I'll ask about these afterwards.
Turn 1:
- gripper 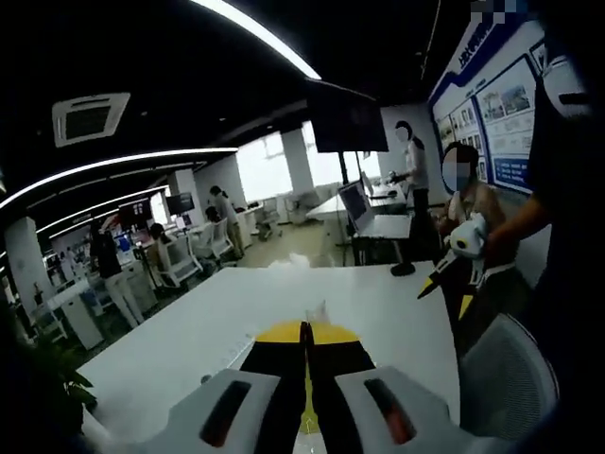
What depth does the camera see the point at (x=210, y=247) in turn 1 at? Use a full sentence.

The distance from the camera to the point at (x=210, y=247) in turn 1 comes out to 2789 millimetres.

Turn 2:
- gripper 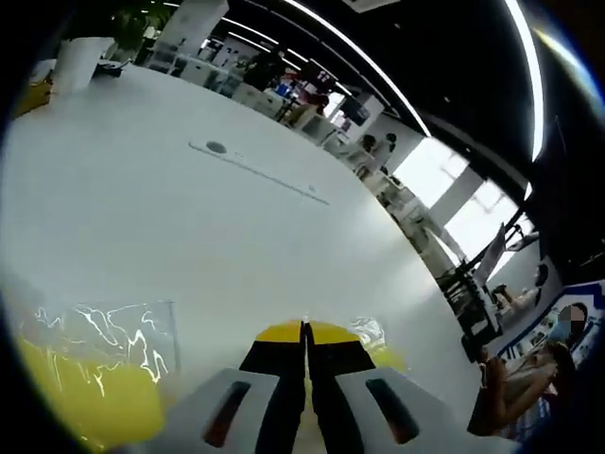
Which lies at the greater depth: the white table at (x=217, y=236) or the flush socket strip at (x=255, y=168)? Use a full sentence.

Seen from the camera, of the white table at (x=217, y=236) and the flush socket strip at (x=255, y=168) the further one is the flush socket strip.

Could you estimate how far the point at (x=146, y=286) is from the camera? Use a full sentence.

Relative to the camera, the point at (x=146, y=286) sits at a depth of 101 millimetres.

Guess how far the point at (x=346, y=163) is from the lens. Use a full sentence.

The distance between the lens and the point at (x=346, y=163) is 2859 millimetres.

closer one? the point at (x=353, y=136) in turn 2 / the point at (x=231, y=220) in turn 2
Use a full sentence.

Of the point at (x=353, y=136) in turn 2 and the point at (x=231, y=220) in turn 2, the lower depth value goes to the point at (x=231, y=220) in turn 2.

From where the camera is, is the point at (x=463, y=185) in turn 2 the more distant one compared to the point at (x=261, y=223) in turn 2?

yep

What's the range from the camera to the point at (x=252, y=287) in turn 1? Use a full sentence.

The scene depth at the point at (x=252, y=287) in turn 1 is 890 millimetres.

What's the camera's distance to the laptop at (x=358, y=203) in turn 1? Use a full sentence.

The distance from the camera to the laptop at (x=358, y=203) in turn 1 comes out to 1046 millimetres.

